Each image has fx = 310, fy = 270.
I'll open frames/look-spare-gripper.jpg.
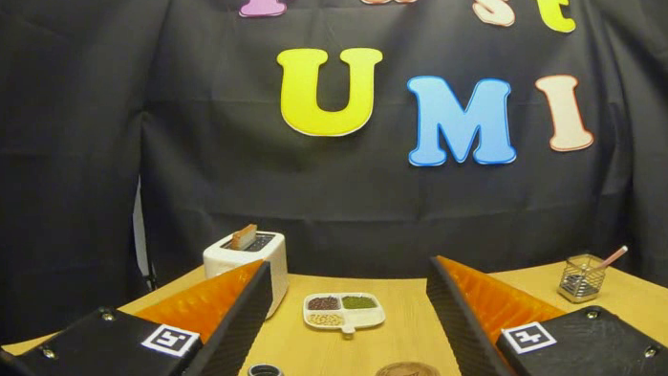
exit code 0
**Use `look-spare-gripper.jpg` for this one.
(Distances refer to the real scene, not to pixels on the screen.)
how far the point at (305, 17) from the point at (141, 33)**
57.6 cm

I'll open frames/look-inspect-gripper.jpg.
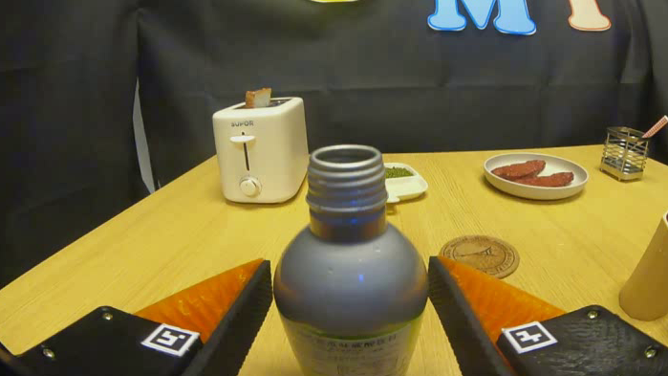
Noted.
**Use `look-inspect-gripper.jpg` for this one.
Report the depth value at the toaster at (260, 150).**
44.1 cm

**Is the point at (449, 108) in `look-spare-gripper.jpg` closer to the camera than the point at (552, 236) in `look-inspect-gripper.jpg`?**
no

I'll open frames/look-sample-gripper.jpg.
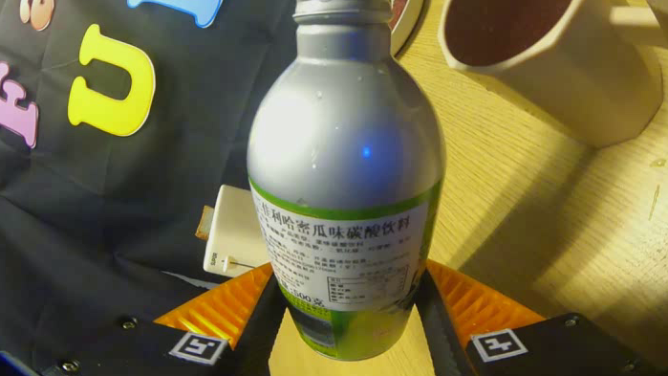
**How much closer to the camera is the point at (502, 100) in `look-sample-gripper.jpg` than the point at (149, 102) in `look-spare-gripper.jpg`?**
64.7 cm

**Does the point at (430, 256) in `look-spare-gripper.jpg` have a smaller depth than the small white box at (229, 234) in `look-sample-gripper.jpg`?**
no

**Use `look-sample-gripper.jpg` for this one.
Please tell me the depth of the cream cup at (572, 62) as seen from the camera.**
8.1 cm

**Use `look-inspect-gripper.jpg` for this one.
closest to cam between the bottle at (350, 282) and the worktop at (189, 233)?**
the bottle

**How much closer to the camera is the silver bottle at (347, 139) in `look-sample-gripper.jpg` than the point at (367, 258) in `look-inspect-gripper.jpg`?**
3.6 cm

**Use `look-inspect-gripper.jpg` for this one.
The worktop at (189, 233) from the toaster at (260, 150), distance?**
17.5 cm

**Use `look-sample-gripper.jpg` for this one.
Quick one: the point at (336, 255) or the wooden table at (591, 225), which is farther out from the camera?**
the wooden table at (591, 225)

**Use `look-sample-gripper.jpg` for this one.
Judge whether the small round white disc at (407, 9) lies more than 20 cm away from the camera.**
yes

